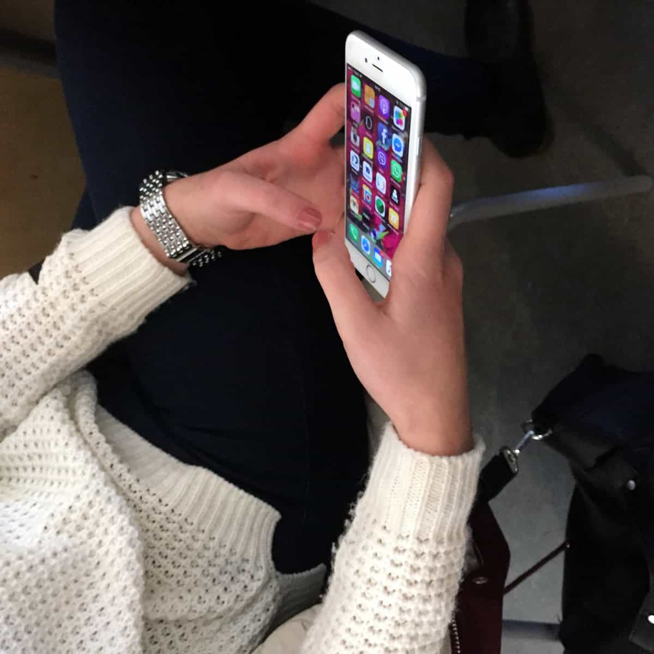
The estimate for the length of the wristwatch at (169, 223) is 0.061 meters.
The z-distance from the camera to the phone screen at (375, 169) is 0.557 meters.
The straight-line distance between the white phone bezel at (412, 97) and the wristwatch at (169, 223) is 0.182 meters.
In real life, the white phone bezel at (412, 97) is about 0.125 meters long.
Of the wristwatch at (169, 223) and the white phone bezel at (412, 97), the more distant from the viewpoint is the wristwatch.
